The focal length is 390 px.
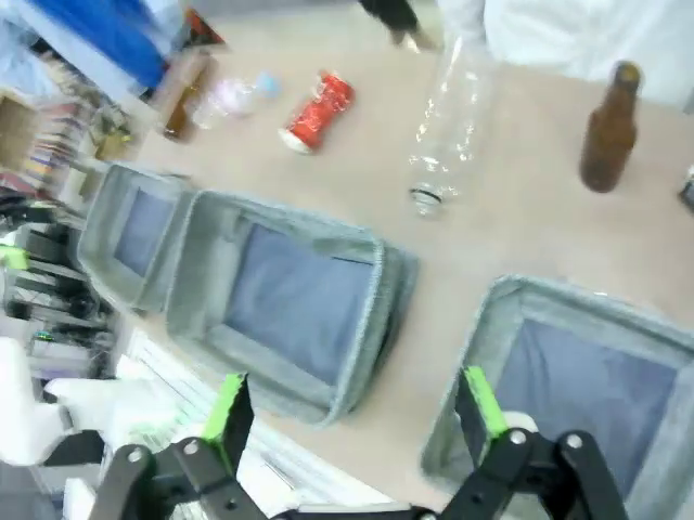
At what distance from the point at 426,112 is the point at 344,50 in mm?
210

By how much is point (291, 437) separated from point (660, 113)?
26.19 inches

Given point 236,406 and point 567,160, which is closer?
point 236,406

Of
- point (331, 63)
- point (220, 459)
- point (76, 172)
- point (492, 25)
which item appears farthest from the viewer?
point (76, 172)

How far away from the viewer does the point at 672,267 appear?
1.098 feet

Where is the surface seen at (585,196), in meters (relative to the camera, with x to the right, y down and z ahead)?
(0.279, -0.082, 0.397)

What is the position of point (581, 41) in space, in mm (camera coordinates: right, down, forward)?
(306, -294, 386)

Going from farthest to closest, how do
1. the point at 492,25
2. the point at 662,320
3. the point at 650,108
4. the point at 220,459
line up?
the point at 492,25, the point at 650,108, the point at 662,320, the point at 220,459

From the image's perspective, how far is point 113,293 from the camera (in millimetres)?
609

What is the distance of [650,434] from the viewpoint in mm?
301

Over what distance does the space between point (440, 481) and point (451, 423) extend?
0.239ft

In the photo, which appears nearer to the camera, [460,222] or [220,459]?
[220,459]

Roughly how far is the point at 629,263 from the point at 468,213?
0.20 metres

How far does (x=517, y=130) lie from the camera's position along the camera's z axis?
447 millimetres

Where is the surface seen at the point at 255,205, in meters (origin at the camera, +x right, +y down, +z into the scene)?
(-0.109, -0.073, 0.452)

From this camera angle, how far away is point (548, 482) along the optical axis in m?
0.09

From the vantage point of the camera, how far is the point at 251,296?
0.56 metres

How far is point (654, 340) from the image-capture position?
0.32 metres

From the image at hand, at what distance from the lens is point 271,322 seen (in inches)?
21.00

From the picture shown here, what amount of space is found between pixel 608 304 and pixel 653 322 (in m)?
0.05

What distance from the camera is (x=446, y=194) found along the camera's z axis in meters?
0.47

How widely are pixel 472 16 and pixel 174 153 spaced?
0.62 metres
